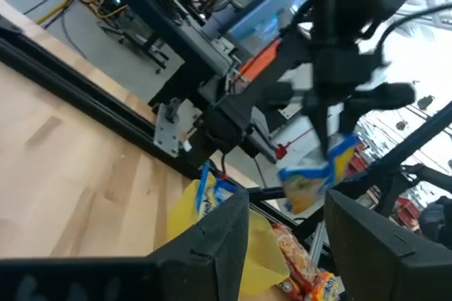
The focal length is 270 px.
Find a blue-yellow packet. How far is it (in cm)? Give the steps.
Position in the image: (306, 181)
Edges: (285, 194), (352, 156)
Apparent span = sqrt((352 - 285)^2 + (194 - 156)^2) = 77 px
True span ≈ 9.8 cm
Distance = focal length * true span / apparent span = 270 * 9.8 / 77 = 34.4 cm
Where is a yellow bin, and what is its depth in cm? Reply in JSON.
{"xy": [265, 273], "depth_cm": 39.7}
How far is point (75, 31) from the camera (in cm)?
249.0
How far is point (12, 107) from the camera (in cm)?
32.4
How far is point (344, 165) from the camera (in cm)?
34.8
